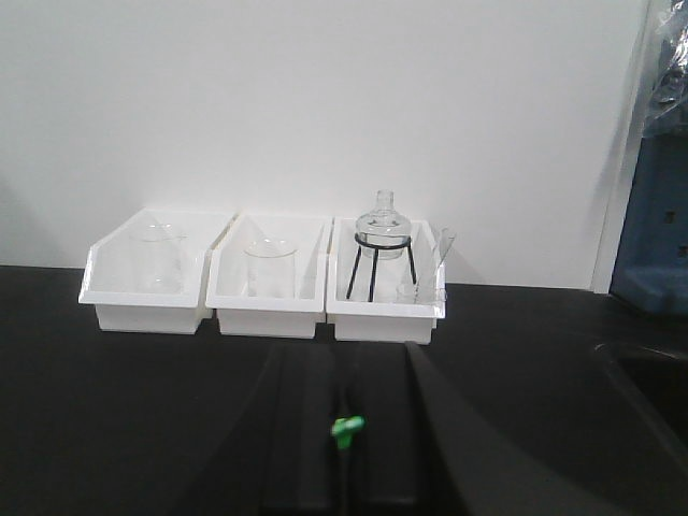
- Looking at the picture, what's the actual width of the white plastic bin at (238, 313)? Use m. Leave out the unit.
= 0.153
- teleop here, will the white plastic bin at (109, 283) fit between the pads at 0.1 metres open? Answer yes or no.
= No
